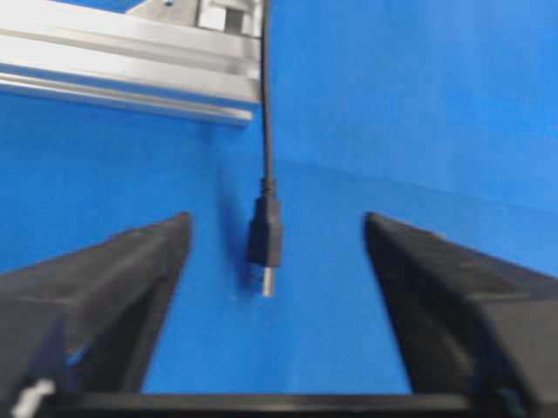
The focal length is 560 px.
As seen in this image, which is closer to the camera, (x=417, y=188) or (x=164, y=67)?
(x=164, y=67)

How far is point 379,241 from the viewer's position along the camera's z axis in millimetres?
136

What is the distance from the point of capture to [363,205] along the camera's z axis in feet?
0.848

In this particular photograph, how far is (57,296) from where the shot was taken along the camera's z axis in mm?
82

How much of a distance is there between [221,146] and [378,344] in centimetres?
11.2

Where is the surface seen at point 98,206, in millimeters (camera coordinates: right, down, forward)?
(-70, 1, 228)

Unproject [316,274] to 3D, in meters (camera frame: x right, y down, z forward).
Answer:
(0.020, 0.031, 0.244)

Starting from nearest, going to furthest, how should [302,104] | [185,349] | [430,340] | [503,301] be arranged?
[503,301] → [430,340] → [185,349] → [302,104]

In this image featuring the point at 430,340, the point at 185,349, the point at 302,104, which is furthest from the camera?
the point at 302,104

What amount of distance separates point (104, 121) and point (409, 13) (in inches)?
6.67

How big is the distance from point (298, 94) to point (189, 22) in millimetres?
62

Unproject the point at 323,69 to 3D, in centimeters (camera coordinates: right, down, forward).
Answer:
(2.6, -6.7, 27.2)

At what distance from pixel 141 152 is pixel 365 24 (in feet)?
0.442

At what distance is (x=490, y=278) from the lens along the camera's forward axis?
0.307 feet

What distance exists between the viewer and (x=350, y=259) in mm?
250

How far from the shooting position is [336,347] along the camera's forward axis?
238 mm

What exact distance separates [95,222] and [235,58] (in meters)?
0.089

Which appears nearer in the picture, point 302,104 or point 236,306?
point 236,306

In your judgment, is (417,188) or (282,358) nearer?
(282,358)

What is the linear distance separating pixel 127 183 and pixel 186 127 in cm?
3.6

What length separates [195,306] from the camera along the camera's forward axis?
228mm

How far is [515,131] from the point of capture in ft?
0.956

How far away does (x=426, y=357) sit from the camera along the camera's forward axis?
117mm
